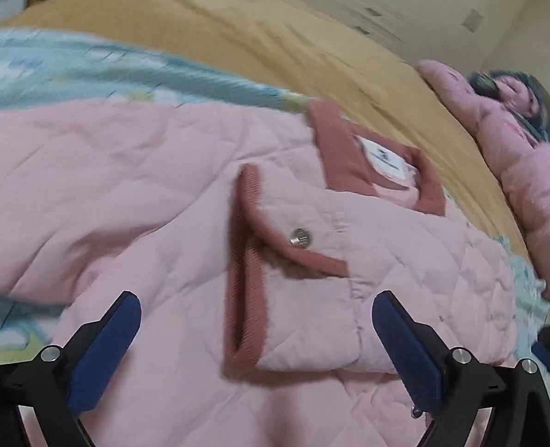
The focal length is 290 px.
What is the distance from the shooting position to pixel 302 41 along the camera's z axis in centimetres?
64.3

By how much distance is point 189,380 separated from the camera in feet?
0.449

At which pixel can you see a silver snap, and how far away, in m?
[299, 237], 0.191 m

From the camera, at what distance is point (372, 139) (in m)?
0.383

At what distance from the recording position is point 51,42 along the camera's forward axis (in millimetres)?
248

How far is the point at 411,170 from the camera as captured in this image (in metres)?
0.392

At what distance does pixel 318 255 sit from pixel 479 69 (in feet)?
10.031

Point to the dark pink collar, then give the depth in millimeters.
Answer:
[366,158], 341 millimeters

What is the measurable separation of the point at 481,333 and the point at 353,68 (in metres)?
0.712

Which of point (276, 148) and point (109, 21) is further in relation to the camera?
point (109, 21)

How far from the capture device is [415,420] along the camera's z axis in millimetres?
181

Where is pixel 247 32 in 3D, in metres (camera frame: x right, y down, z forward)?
(-0.052, -0.414, 0.514)

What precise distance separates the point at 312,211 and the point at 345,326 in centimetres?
8.5

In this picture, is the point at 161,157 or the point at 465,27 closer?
the point at 161,157

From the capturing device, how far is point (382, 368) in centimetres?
18.0

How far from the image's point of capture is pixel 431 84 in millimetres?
1209

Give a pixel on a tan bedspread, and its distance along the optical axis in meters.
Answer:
[237, 28], 0.508 meters

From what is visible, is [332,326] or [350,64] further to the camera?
[350,64]

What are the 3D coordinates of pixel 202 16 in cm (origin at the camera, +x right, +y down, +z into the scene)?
(-15.3, -45.6, 49.2)

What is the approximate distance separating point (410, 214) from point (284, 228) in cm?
15.9
